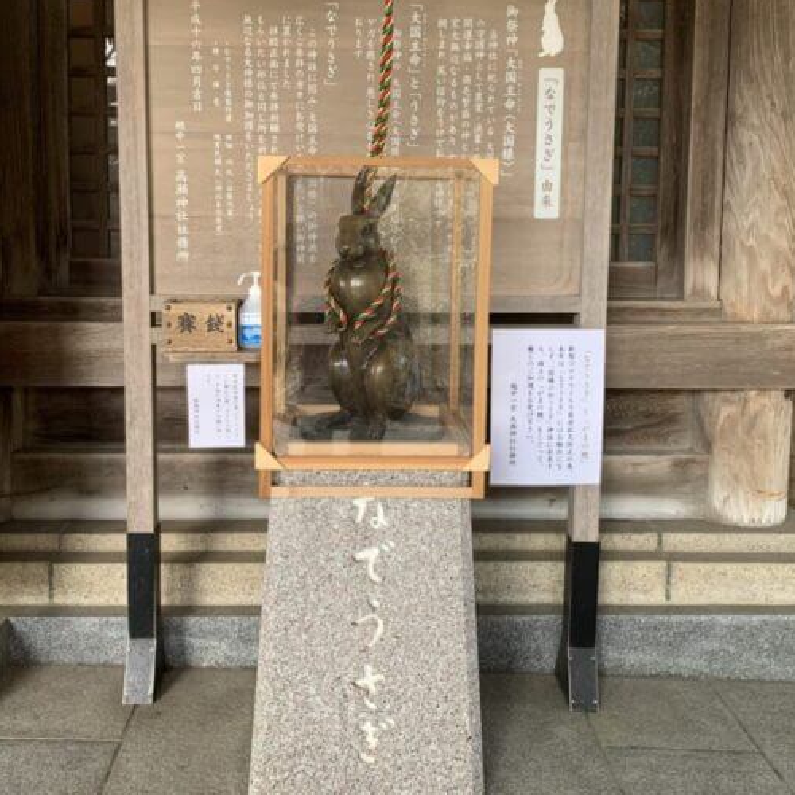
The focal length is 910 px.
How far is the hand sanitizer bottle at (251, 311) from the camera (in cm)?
328.7
